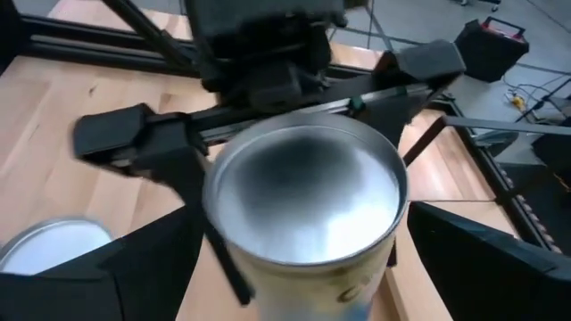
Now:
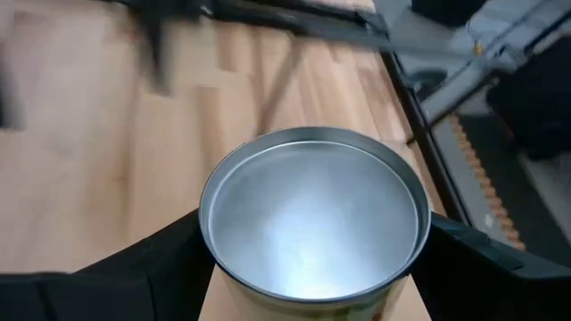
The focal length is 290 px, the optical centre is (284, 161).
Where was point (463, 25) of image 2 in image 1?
[499, 79]
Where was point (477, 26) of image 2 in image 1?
[511, 79]
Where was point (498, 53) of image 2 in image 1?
[538, 105]
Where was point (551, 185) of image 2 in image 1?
out of view
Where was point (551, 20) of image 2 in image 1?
out of view
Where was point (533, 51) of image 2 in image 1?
out of view
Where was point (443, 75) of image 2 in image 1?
[515, 137]
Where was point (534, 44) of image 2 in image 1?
out of view
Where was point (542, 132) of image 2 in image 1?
out of view
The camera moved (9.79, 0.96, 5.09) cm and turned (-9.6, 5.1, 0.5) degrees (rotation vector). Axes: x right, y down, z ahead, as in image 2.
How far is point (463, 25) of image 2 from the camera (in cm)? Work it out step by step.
Match in image 1: (499, 79)
Lens distortion: small
Without the rotation = (499, 79) rotated by (9.6, -5.1, -0.5) degrees = (472, 28)
Shift in x = 472 - 463 = 9 px, too small to triangulate
Estimated depth ~ 225.4 cm
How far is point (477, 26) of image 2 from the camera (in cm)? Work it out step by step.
Match in image 1: (511, 79)
Lens distortion: small
Without the rotation = (511, 79) rotated by (9.6, -5.1, -0.5) degrees = (483, 29)
Shift in x = 483 - 477 = 6 px, too small to triangulate
Estimated depth ~ 232.9 cm
